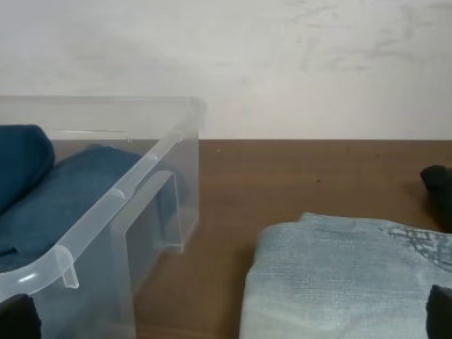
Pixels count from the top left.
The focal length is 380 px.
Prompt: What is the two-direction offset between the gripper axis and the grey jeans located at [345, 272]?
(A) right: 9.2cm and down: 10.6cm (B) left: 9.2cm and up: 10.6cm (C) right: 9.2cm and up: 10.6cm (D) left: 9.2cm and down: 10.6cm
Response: (A)

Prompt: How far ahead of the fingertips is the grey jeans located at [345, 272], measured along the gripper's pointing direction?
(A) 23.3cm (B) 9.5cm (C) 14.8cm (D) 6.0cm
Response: (C)

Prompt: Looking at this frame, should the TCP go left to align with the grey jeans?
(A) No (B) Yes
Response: (A)

